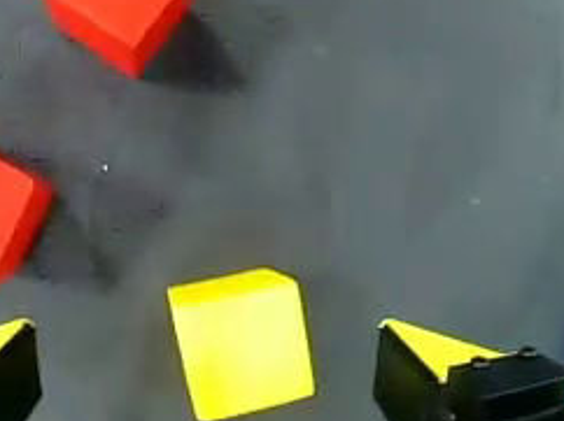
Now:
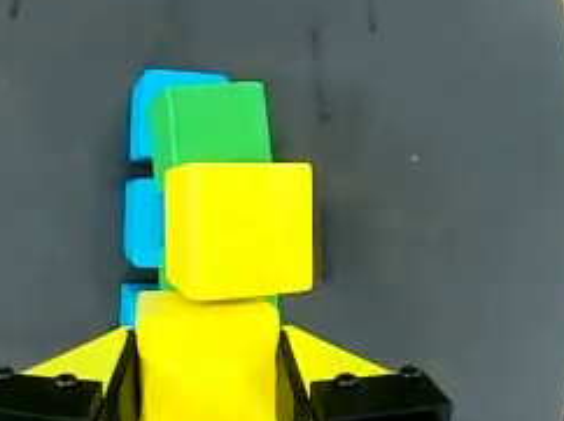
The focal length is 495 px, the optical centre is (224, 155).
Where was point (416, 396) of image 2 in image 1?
on the gripper
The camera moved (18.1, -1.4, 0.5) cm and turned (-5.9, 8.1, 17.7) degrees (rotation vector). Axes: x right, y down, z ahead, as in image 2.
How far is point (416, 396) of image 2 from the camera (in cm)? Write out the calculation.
Match in image 1: it moves with the camera, so can't triangulate
Depth by eye ≈ 7.5 cm
